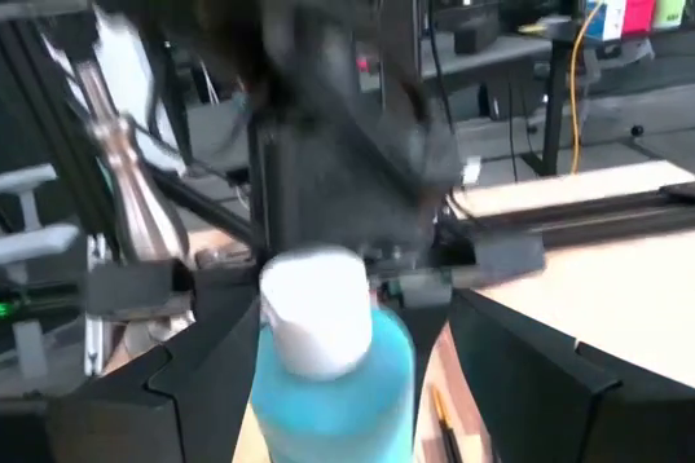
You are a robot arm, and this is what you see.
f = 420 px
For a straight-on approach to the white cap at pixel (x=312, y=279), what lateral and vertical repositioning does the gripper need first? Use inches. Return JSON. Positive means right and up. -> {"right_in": -0.5, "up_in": 0.3}
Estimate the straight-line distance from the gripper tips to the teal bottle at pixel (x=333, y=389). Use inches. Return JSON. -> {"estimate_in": 0.9}
